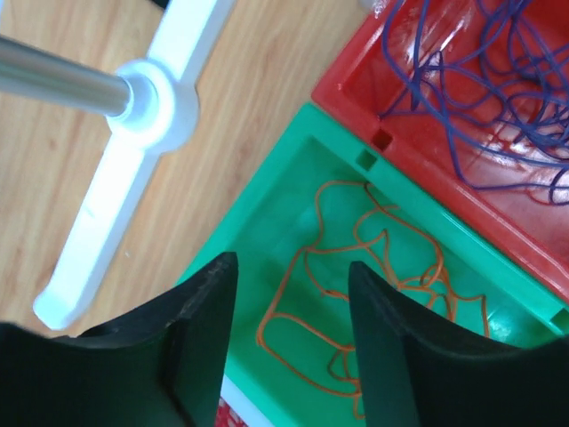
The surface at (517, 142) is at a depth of 7.6 in.
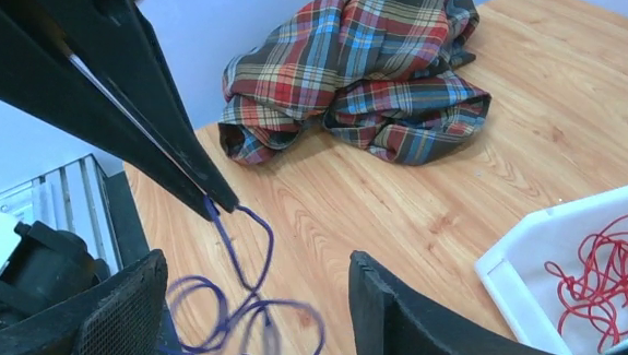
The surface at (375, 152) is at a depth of 22.1 in.
